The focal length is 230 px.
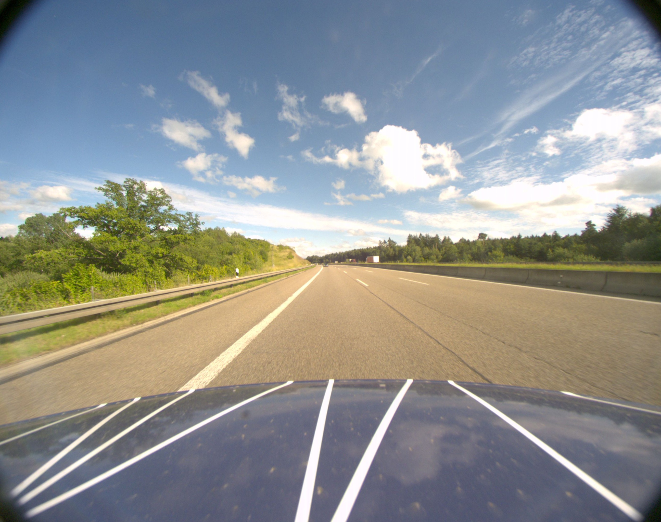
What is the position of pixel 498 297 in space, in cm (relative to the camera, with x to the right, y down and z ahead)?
(676, 136, 942)

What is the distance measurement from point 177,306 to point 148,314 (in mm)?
1256

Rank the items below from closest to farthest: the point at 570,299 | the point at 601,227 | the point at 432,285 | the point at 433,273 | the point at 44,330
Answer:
the point at 44,330
the point at 570,299
the point at 432,285
the point at 433,273
the point at 601,227

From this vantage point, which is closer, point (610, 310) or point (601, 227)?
point (610, 310)

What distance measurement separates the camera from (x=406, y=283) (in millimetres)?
15817

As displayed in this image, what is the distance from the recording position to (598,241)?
2322 inches

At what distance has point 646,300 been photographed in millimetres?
7752

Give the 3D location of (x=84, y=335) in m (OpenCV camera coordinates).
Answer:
(-5.65, 1.64, 5.31)

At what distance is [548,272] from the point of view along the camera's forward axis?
11.7 metres

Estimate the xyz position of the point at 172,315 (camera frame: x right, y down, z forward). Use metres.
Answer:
(-5.19, 1.68, 7.57)

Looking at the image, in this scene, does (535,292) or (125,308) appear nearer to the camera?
(125,308)

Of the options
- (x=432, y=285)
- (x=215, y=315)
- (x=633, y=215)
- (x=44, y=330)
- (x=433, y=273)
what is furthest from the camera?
(x=633, y=215)

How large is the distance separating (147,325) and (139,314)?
1208mm

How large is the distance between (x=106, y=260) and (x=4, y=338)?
3872 cm

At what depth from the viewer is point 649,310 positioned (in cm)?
661

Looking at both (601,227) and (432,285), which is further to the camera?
(601,227)

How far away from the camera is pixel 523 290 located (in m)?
11.0

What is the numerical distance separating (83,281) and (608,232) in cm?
9396

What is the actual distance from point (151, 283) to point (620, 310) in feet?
82.7

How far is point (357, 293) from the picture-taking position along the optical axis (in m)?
11.9

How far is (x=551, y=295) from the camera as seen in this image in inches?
373

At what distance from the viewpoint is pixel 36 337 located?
16.2 feet

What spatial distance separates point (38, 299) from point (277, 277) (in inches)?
603
